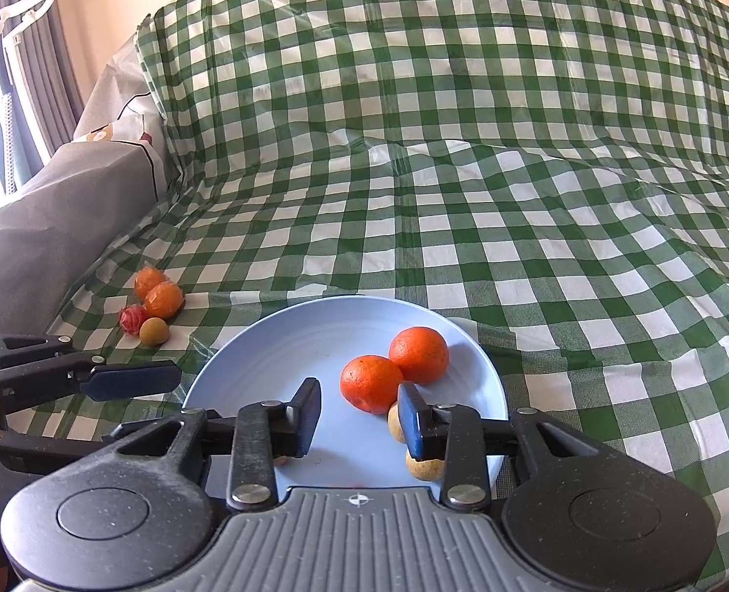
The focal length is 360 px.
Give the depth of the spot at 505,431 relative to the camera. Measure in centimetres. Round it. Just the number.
9
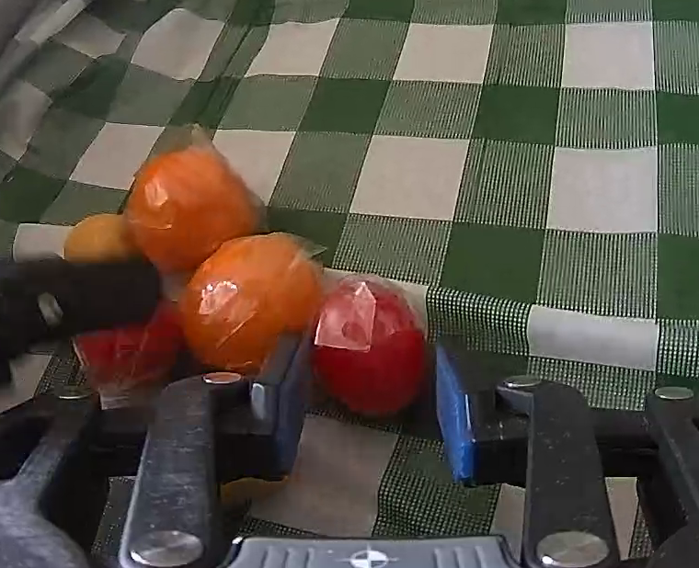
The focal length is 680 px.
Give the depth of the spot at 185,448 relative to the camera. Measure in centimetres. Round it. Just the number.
8
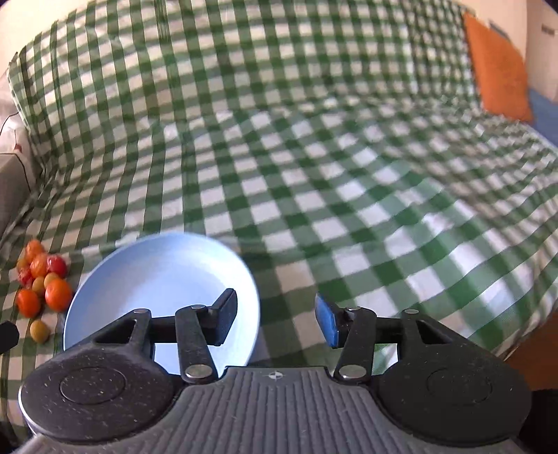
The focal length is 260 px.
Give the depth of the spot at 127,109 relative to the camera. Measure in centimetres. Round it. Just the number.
49
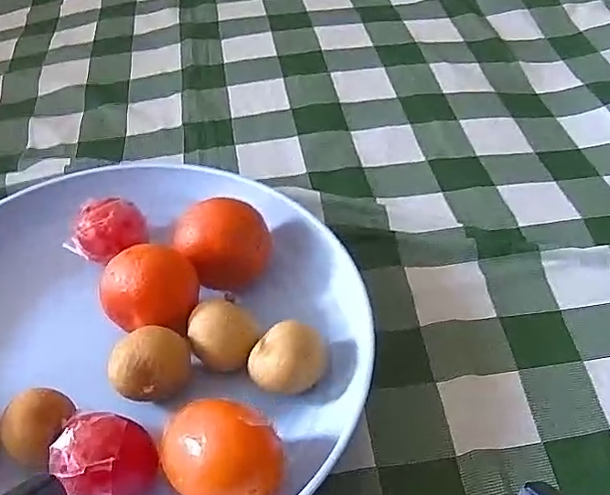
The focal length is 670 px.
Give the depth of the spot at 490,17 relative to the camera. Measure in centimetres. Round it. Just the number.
46
